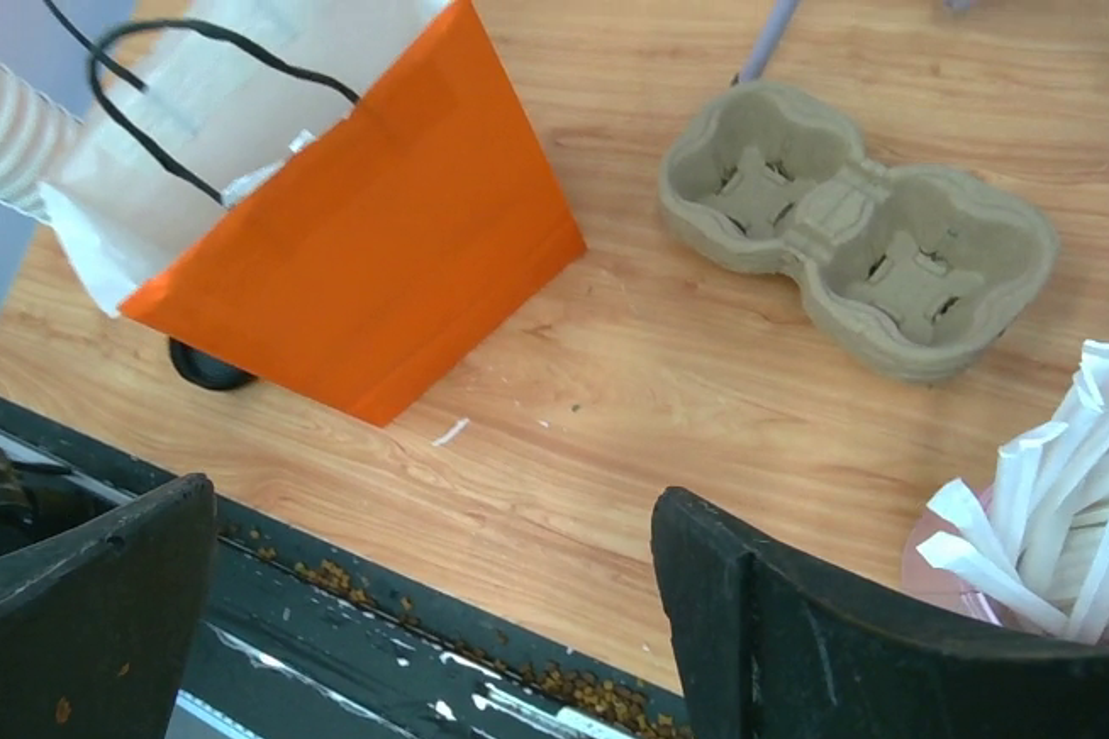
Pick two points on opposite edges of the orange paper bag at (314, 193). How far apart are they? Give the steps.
Physical size ≈ 20.4 cm
Opposite edges: (160, 329), (489, 41)
Size in pixels = √((489 − 160)² + (329 − 41)²) = 437 px
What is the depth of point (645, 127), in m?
0.55
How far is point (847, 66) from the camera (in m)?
0.50
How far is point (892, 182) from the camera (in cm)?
40.6
